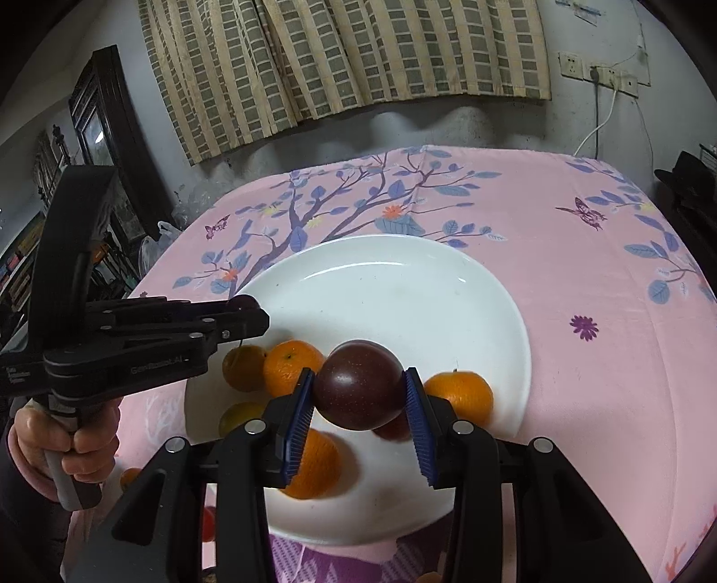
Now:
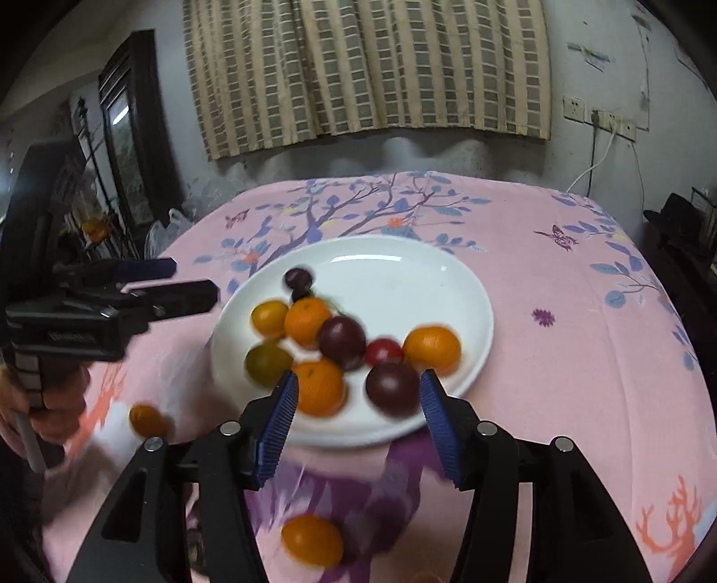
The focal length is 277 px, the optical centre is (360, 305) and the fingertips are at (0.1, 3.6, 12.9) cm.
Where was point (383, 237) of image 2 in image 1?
[380, 235]
